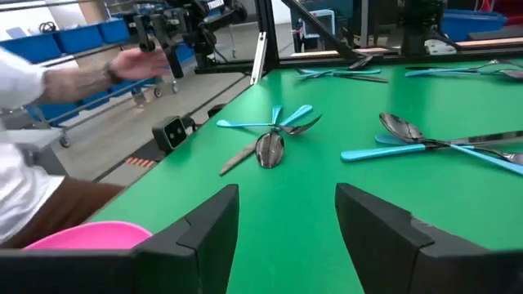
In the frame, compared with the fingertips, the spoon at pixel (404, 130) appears higher.
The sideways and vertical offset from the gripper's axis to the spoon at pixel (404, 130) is 17cm to the right and 4cm down.
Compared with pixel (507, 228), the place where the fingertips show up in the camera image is higher.
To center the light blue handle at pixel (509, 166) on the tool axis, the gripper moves 25cm to the right and 6cm down.
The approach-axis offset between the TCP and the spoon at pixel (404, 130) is 24cm.
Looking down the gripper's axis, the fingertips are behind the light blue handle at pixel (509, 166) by 16cm.
